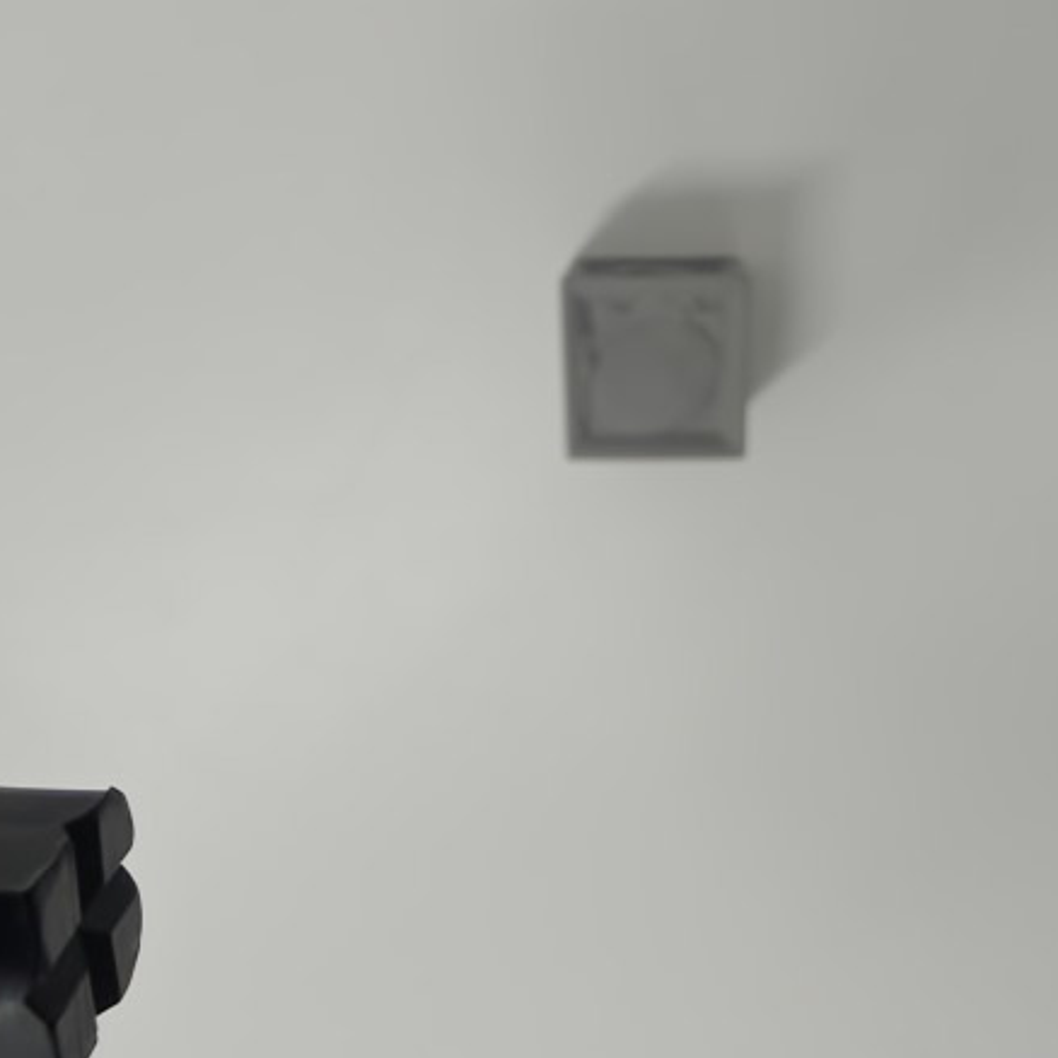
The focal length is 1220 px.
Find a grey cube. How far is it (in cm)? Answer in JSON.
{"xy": [655, 322], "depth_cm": 35.3}
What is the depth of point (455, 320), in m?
0.404
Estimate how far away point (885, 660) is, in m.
0.434
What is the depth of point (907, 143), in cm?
38.6
